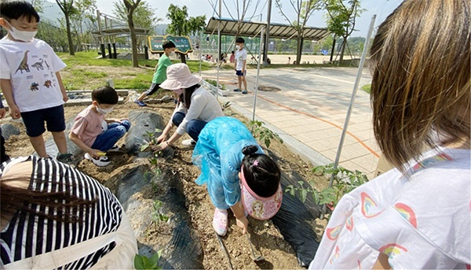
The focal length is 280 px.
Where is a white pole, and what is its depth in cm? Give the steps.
Location: (352, 104)
Opposite edges: (322, 217), (375, 14)
Span in the image = √((375 − 322)² + (217 − 14)²) = 210 px
True span ≈ 98.0 cm
Distance from the camera = focal length × true span / span in the image = 280 × 98.0 / 210 = 130.7 cm
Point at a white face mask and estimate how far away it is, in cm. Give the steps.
Location: (22, 34)
Opposite edges: (10, 31), (34, 37)
Span in the image = √((34 − 10)² + (37 − 31)²) = 25 px
True span ≈ 13.0 cm
Distance from the camera = focal length × true span / span in the image = 280 × 13.0 / 25 = 145.6 cm
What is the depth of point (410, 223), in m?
0.553
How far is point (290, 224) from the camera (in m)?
1.331
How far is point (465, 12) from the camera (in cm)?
53.6
